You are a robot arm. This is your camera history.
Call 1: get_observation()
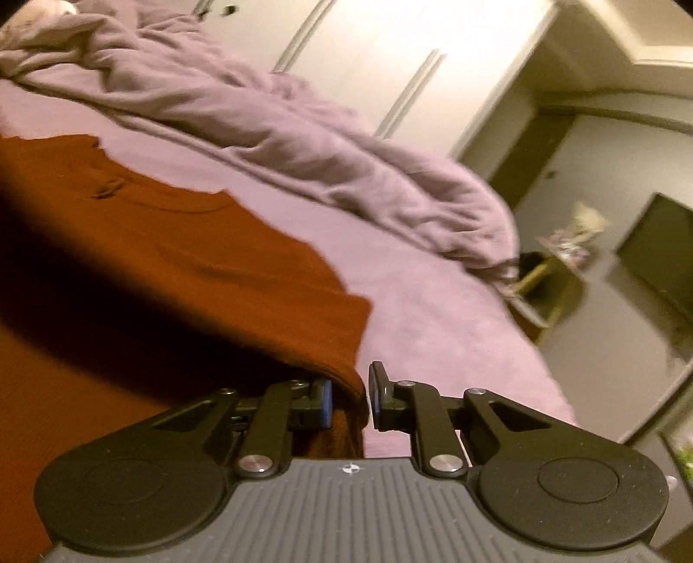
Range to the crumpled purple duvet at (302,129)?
Approx. 477 mm
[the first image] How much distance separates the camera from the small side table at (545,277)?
Approx. 1963 mm
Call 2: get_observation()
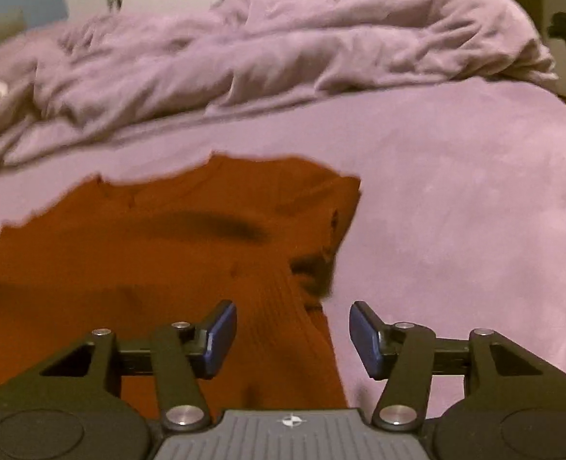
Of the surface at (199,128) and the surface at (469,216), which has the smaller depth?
The surface at (469,216)
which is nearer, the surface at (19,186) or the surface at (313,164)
The surface at (313,164)
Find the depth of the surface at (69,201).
Approx. 407 mm
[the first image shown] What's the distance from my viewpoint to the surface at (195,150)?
Approx. 406 mm
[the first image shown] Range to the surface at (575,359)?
Approx. 1559 mm
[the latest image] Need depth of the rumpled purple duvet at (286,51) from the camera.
Approx. 539 mm
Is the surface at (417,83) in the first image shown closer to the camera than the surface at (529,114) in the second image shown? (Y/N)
N
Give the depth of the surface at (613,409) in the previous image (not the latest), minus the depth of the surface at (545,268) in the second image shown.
972 mm
